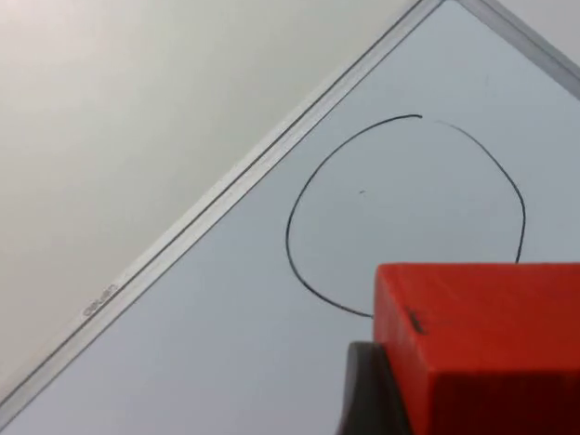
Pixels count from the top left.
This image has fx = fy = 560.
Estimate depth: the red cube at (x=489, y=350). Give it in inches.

3.2 in.

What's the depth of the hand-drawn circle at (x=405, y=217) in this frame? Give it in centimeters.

33.5 cm.

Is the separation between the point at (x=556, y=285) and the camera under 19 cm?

Yes.

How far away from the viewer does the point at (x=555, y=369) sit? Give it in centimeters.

7.5 cm.

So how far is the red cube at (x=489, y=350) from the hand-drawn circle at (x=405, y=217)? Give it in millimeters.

259 mm.

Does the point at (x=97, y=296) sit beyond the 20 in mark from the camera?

No.

